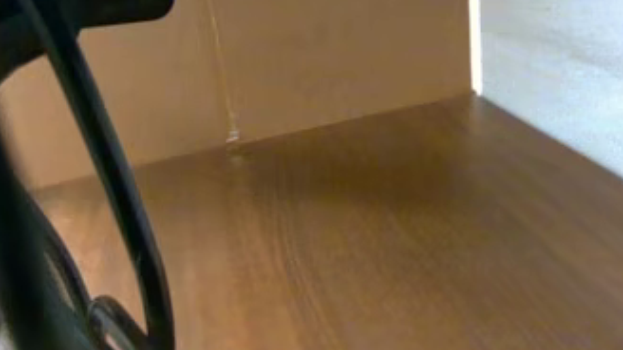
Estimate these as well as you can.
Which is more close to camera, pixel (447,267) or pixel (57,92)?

pixel (447,267)

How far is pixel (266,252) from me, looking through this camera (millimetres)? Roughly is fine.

721

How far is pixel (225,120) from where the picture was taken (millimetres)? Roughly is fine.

1019

